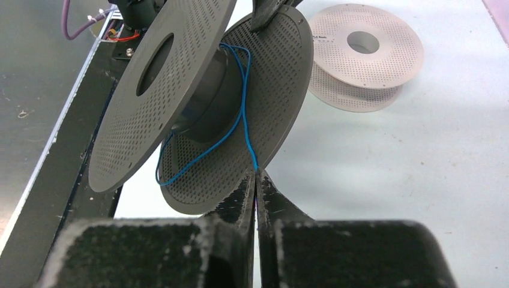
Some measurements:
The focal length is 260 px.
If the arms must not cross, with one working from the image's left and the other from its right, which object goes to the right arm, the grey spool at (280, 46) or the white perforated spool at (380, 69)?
the white perforated spool
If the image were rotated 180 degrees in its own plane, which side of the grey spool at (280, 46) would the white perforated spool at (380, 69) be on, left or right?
left
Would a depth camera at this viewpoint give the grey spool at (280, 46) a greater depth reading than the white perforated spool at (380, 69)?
no
